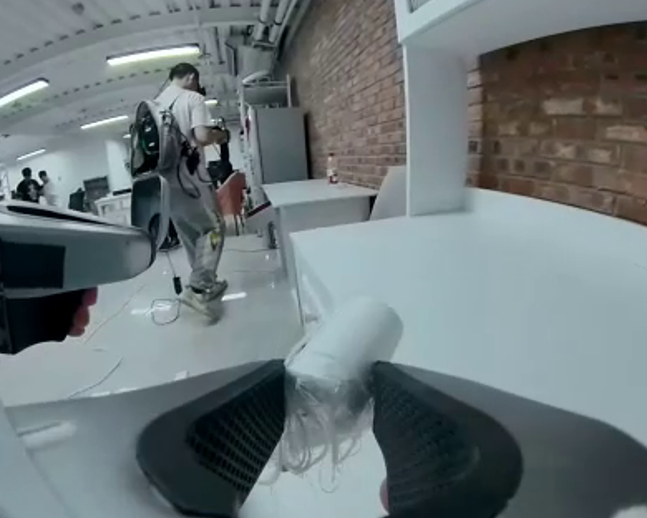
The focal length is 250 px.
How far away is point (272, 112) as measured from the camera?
2.19 m

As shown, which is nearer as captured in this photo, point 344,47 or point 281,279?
point 344,47

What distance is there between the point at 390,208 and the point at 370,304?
1.11m

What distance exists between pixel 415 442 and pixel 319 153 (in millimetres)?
2423

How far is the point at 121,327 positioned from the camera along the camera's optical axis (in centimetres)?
149.4

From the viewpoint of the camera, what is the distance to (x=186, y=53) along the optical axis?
2.44 metres

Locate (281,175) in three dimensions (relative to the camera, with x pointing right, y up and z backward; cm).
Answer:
(-43.6, 85.1, -245.2)

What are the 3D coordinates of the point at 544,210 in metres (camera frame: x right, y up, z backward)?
(0.556, 0.119, -0.492)

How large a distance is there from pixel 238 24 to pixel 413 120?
2991 millimetres

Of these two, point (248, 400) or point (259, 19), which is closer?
point (248, 400)

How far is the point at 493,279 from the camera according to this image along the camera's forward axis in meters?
0.34

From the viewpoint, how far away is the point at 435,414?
0.201 ft

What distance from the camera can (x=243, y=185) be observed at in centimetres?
323.0

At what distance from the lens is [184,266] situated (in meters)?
2.42

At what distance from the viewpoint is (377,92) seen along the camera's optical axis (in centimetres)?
118.4

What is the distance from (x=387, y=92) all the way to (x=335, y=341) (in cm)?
137.1

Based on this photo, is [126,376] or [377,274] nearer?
[377,274]

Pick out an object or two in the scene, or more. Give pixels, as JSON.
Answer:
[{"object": "person", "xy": [191, 186]}]
